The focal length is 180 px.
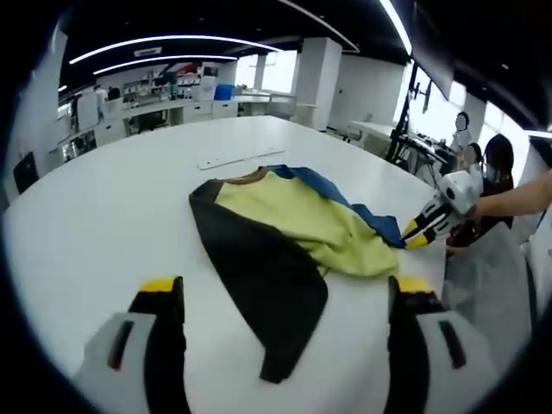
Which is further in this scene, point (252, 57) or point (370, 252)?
point (252, 57)

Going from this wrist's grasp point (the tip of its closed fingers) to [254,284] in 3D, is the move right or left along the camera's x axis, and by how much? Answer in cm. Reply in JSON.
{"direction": "left", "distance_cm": 3.4}

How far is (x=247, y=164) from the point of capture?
484 mm

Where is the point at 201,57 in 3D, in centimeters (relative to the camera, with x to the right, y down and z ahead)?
(-305.4, -533.4, 454.5)

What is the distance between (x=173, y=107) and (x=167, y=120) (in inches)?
32.92

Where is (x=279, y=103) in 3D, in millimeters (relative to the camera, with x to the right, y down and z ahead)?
(-85, -1550, 2566)

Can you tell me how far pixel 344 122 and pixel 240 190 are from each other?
5380 millimetres

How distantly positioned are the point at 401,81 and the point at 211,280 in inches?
219.96

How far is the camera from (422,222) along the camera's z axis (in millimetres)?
283

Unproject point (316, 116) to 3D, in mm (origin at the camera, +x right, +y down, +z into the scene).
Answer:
(820, -2158, 4182)

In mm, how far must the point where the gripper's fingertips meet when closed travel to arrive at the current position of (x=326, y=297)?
115

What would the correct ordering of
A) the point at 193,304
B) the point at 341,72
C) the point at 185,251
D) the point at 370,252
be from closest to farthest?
1. the point at 193,304
2. the point at 185,251
3. the point at 370,252
4. the point at 341,72

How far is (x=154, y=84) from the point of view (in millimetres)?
3662

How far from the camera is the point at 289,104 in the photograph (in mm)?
2559

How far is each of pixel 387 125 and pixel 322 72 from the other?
2.245 meters

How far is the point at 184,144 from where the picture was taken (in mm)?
564

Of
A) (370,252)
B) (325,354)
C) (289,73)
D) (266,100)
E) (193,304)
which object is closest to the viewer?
(325,354)

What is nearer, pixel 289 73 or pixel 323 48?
pixel 323 48

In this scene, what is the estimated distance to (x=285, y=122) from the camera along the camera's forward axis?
1053 millimetres

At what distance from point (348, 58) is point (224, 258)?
6062 millimetres

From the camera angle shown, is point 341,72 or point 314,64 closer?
point 314,64

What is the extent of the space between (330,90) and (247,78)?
3593mm

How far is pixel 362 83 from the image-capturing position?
402.4 cm

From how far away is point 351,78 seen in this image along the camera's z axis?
4166mm

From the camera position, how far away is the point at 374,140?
2184 mm

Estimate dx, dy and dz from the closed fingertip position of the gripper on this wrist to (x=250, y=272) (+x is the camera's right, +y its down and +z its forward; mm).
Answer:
(-40, 37, 89)

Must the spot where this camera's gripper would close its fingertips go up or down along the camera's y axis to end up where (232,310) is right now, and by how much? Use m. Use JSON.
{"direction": "down", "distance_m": 0.073}
